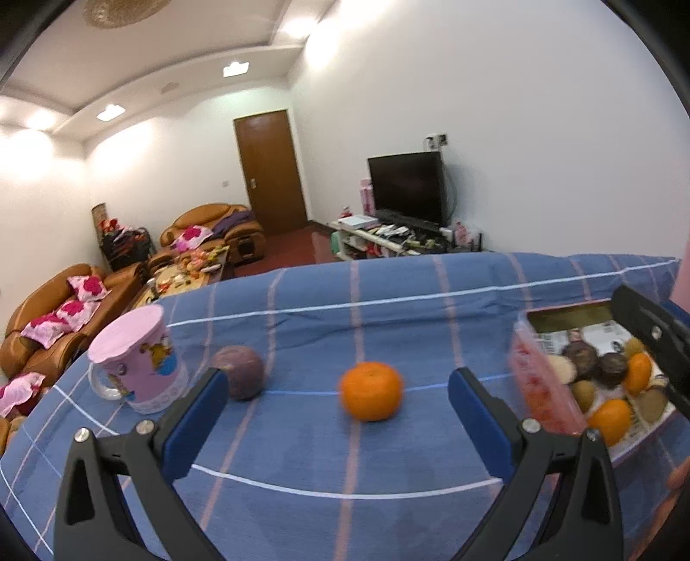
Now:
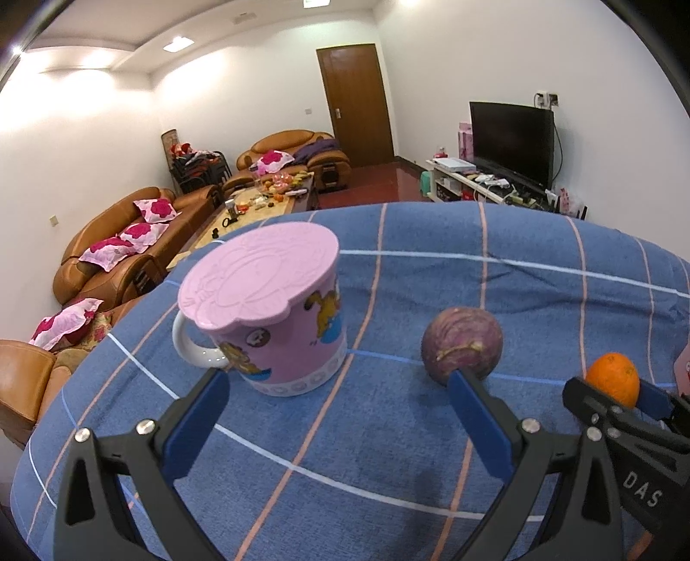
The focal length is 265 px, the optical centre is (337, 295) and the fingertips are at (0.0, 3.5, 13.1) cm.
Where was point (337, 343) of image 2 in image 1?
[172, 376]
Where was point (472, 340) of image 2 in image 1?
[224, 364]
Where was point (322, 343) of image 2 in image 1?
[159, 375]
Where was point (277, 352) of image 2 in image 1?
[135, 379]
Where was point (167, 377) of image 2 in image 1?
[91, 410]
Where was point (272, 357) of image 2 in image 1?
[133, 383]
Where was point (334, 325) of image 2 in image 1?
[166, 364]
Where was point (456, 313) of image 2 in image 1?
[225, 350]
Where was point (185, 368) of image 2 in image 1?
[100, 402]
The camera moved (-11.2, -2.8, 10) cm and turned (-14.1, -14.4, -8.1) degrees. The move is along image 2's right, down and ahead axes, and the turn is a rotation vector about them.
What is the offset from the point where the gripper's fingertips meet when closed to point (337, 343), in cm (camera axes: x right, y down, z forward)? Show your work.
In image 1: (172, 376)
Lens distortion: too large to triangulate
Depth by eye ≈ 16.7 cm
Right of the camera = (x - centre x) * depth / focal length = (337 - 337) * 16.7 / 265 = 0.0 cm
Down from the camera = (y - centre y) * depth / focal length = (343 - 295) * 16.7 / 265 = 3.0 cm
Offset = (right, down, depth) - fingertips = (0.0, 3.0, 16.7) - (0.0, 3.5, 13.1) = (0.0, -0.5, 3.6) cm
Between the fingers? no
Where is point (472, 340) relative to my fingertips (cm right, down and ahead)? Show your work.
In image 1: (224, 364)
Lens distortion: too large to triangulate
Depth by eye ≈ 12.2 cm
Right of the camera ≈ 6.9 cm
Down from the camera ≈ 2.3 cm
Offset = (right, down, depth) - fingertips = (6.9, 2.3, 12.2) - (0.0, 3.5, 13.1) = (6.9, -1.2, -0.9) cm
Between the fingers? no
